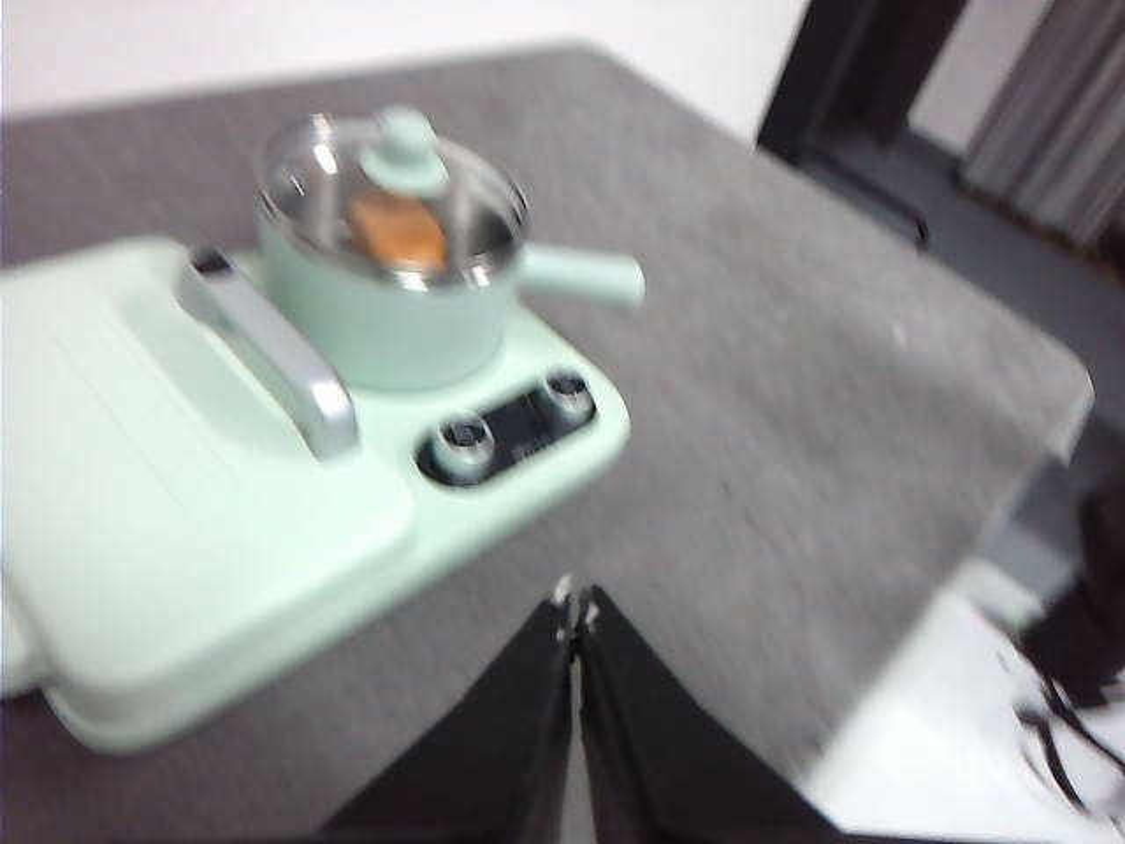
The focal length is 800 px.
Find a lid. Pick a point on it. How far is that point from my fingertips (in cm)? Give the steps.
Where the fingertips would meet: pixel (582, 614), depth ≈ 12.3 cm
Lid: pixel (384, 197), depth ≈ 45.3 cm
Forward = object depth - fingertip depth = 45.3 - 12.3 = 33.0 cm
Right of the fingertips ≈ -11.0 cm
Down from the fingertips ≈ -15.7 cm
Total distance = √(forward² + right² + down²) = √(33.0² + (-11.0)² + (-15.7)²) = 38.2 cm
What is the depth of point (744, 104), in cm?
161.3
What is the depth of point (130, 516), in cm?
35.3
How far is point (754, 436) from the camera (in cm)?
63.2
